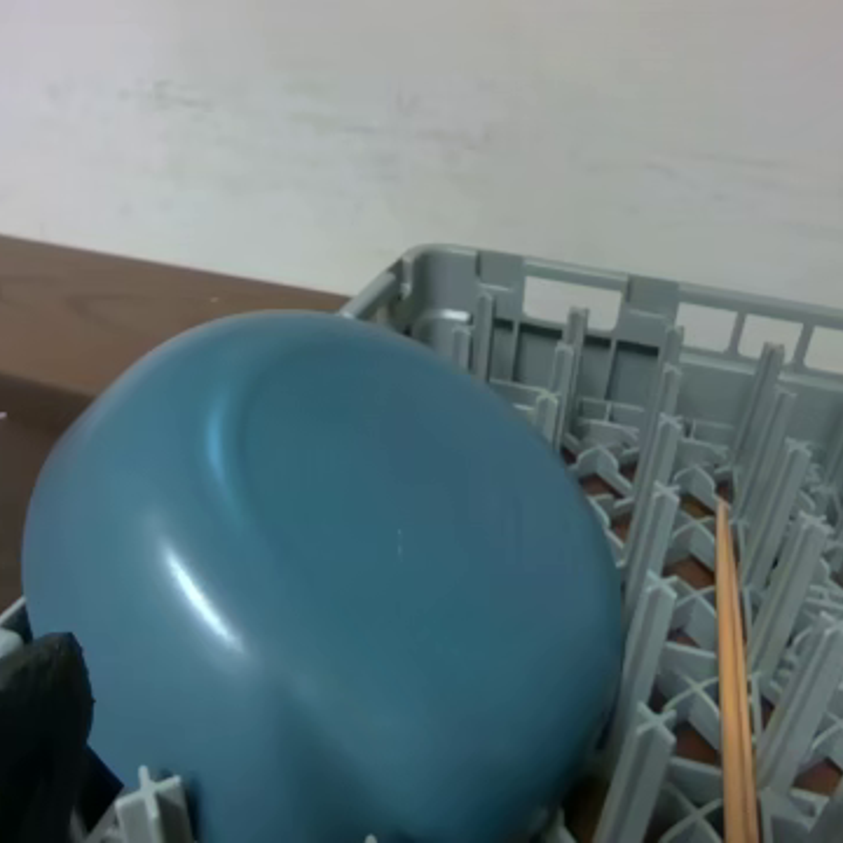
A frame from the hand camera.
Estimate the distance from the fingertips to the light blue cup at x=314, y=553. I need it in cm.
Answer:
10.7 cm
